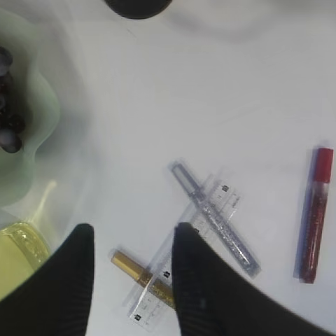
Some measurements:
Q1. Lateral offset, tool tip to the gold glue at pixel 144,275?
A1. The off-center distance of the gold glue at pixel 144,275 from the gripper centerline is 0.5 inches right.

Q2. remaining TCP advance to the gold glue at pixel 144,275?
A2. Looking down the gripper's axis, the fingertips are behind the gold glue at pixel 144,275 by 6.8 inches.

